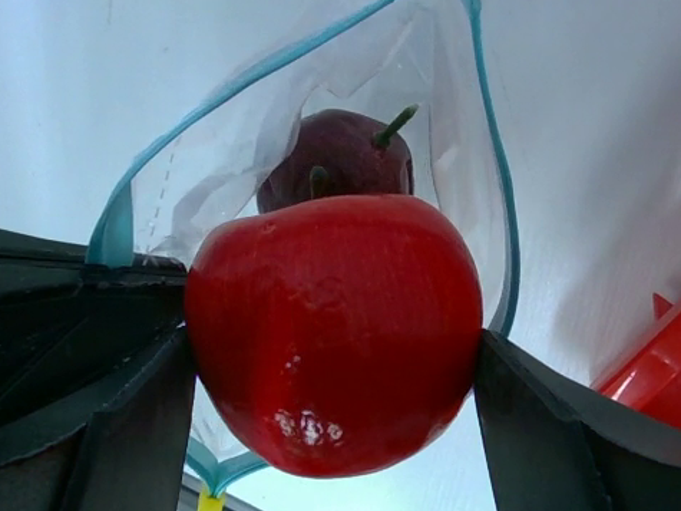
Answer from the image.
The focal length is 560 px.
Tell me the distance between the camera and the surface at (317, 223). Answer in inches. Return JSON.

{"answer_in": 5.0}

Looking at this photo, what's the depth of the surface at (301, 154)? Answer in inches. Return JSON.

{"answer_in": 7.3}

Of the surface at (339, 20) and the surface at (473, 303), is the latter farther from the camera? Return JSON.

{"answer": false}

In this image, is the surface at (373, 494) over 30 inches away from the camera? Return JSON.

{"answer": false}

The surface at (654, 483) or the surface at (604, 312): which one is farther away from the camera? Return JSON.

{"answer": "surface at (604, 312)"}

